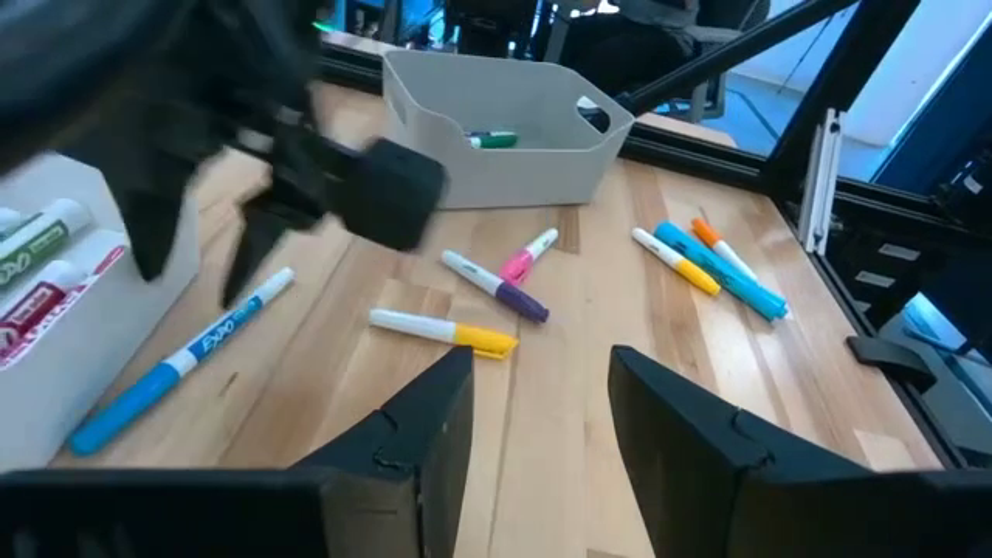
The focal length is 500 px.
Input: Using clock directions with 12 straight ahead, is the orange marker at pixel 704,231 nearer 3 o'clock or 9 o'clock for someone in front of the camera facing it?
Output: 9 o'clock
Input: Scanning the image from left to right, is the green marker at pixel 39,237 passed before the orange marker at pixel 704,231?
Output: Yes
